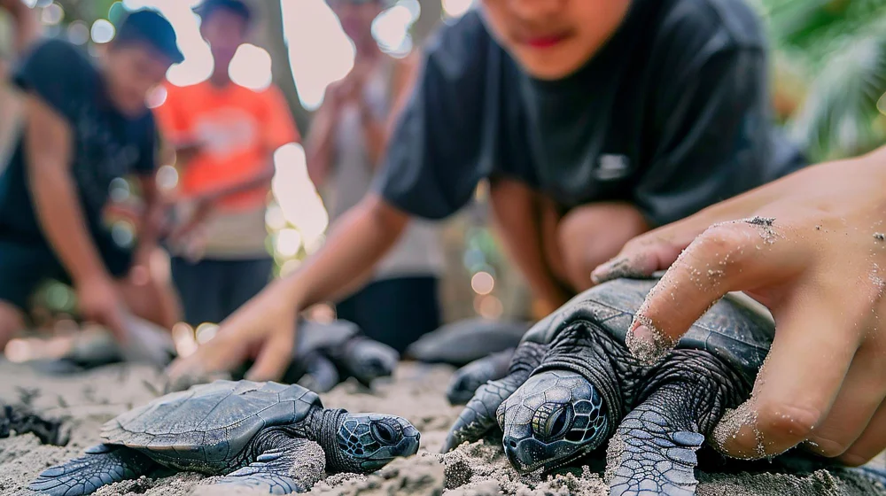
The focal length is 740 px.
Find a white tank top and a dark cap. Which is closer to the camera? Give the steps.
White tank top: at (361, 178), depth ≈ 231.0 cm
Dark cap: at (151, 33), depth ≈ 202.6 cm
Comparison: 202.6 < 231.0
Answer: dark cap
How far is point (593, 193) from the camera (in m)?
1.412
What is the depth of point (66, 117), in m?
2.005
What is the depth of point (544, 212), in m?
1.612
